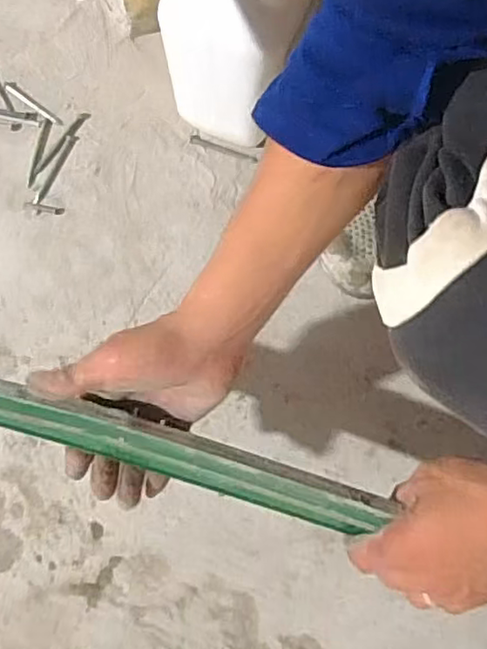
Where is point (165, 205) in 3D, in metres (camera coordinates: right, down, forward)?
(-0.079, -0.123, 0.587)

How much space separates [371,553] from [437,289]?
273mm

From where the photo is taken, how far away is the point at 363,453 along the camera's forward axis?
592 mm

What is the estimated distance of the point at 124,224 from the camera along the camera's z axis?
1.924 ft

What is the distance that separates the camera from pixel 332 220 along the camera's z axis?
14.10 inches

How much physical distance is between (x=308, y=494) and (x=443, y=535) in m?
0.084

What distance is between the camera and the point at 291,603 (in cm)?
58.5

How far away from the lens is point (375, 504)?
0.454 meters

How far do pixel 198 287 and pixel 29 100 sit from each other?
1.155 feet

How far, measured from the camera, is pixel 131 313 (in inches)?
23.11

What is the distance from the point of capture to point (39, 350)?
22.86 inches

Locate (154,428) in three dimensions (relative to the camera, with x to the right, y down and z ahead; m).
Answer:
(-0.060, 0.060, 0.437)

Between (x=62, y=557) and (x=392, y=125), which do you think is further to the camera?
(x=62, y=557)

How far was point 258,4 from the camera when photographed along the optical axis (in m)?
0.358

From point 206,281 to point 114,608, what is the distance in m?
0.328

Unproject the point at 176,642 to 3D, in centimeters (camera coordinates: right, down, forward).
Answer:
(-5.6, 23.8, 57.8)

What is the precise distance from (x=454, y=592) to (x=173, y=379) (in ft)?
0.713

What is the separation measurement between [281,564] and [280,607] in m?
0.032

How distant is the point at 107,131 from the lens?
0.590 meters
